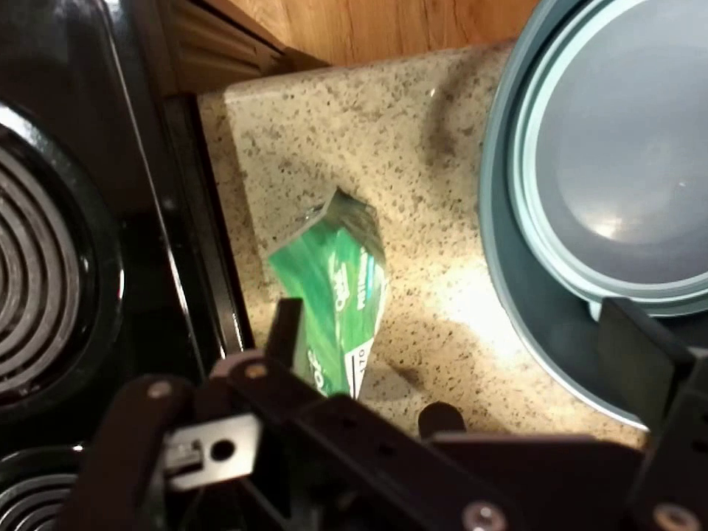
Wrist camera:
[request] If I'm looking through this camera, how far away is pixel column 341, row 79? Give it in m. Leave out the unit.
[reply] 0.357
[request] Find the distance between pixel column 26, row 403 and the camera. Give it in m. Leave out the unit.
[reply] 0.358
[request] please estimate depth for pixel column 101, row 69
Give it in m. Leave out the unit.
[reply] 0.300
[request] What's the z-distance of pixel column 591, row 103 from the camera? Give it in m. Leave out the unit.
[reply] 0.333
